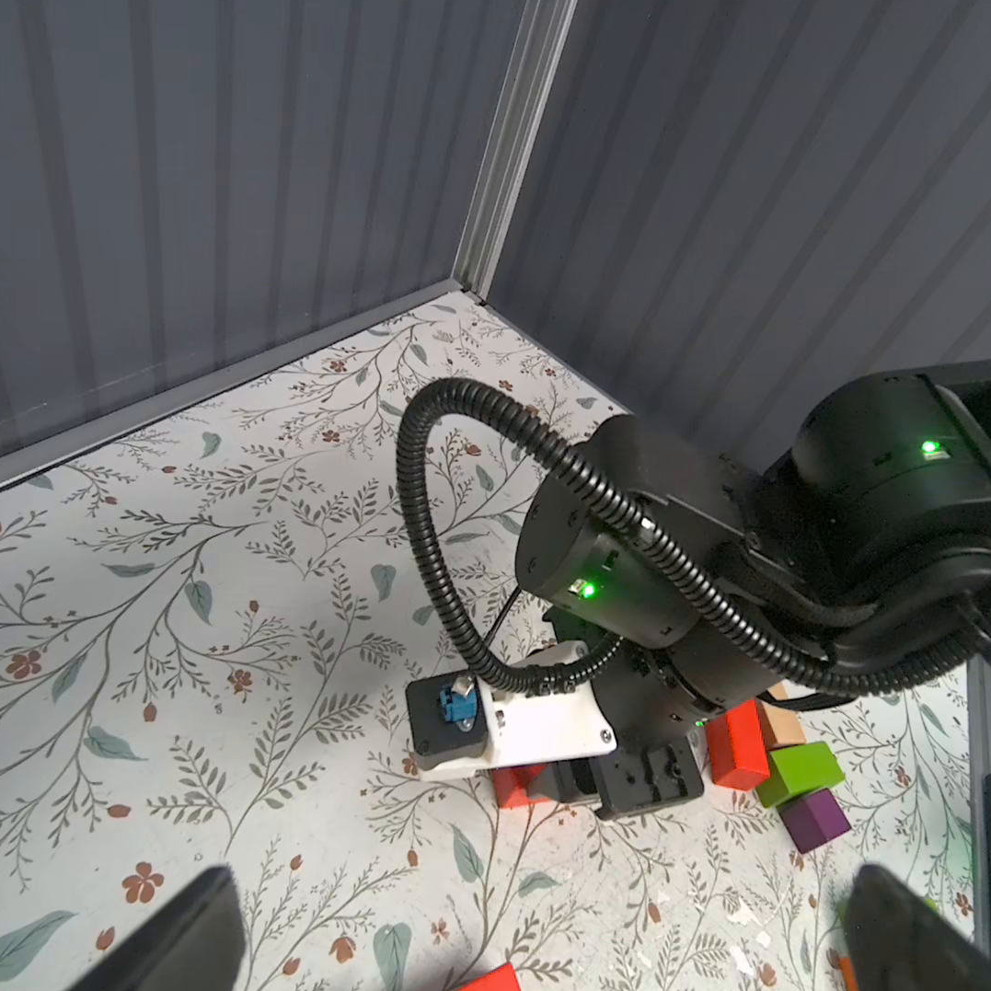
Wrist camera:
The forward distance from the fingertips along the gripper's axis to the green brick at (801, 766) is 27 cm.
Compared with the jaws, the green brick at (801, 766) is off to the right.
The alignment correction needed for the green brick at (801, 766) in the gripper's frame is 19 cm right and 25 cm down.
